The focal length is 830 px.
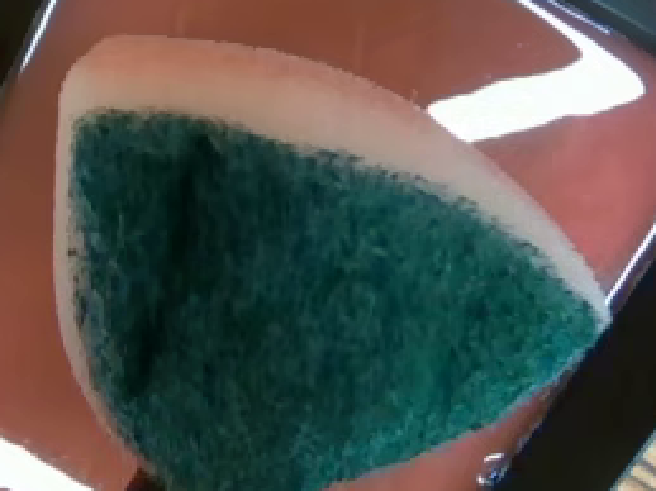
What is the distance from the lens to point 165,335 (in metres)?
0.070

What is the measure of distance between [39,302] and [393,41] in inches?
4.79

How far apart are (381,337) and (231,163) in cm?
2.0

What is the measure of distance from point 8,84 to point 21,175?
0.083 ft

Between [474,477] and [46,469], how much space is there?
12.5 cm

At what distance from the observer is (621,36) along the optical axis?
214 millimetres

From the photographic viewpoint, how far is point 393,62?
0.216 metres

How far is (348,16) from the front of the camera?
213 mm

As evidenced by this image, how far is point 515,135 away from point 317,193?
16.1cm

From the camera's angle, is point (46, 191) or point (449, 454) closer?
point (46, 191)

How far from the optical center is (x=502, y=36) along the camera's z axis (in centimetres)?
21.5

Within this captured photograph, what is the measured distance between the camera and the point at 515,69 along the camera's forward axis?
0.712ft

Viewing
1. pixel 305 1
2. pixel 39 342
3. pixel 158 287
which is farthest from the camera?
pixel 39 342

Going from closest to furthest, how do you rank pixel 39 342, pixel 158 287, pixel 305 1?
pixel 158 287 → pixel 305 1 → pixel 39 342

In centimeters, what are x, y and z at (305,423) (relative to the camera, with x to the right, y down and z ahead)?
(-0.2, 1.5, 7.1)

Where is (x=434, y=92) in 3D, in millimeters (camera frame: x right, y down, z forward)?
(27, -40, 218)

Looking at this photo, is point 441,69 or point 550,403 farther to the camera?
point 550,403

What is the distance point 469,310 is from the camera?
7.5 cm

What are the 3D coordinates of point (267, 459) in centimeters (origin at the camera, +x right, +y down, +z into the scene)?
(-0.5, 1.8, 7.1)

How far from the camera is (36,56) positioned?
0.692 ft

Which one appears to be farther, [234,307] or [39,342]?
[39,342]

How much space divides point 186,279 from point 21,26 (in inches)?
6.39

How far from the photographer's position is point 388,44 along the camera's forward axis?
0.215 meters
